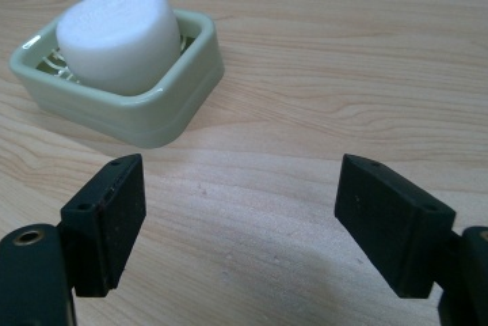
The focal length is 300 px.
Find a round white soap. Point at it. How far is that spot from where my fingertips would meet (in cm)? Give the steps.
Where the fingertips would meet: at (239, 185), depth: about 11.2 cm
Round white soap: at (118, 34), depth: about 14.6 cm
Forward = object depth - fingertip depth = 14.6 - 11.2 = 3.4 cm
Right of the fingertips: about -5.7 cm
Down from the fingertips: about -7.3 cm
Distance = sqrt(forward^2 + right^2 + down^2) = sqrt(3.4^2 + (-5.7)^2 + (-7.3)^2) = 9.9 cm
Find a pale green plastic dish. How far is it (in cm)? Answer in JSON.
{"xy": [145, 118], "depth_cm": 15.1}
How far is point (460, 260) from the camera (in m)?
0.063
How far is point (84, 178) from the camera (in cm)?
16.3
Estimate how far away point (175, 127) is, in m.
0.165
